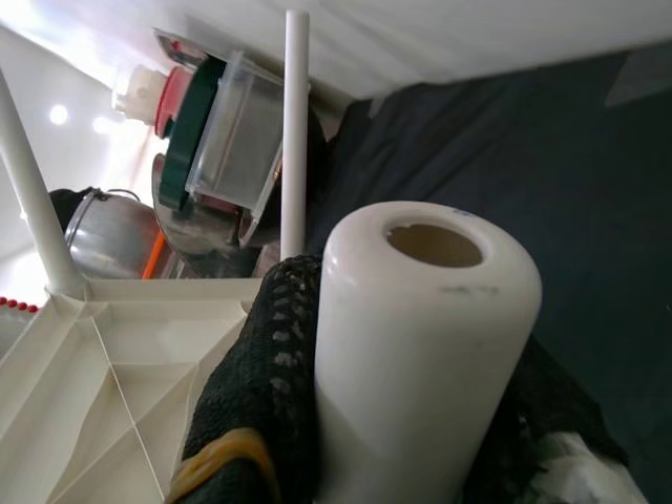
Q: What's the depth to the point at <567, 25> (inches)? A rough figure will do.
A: Around 12in
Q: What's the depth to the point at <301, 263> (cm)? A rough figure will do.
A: Around 8cm
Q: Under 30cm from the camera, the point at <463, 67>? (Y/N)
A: N
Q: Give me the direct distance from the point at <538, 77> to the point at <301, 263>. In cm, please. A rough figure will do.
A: Around 30cm
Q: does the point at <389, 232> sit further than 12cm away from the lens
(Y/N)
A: N
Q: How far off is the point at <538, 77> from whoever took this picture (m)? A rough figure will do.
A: Around 0.30m
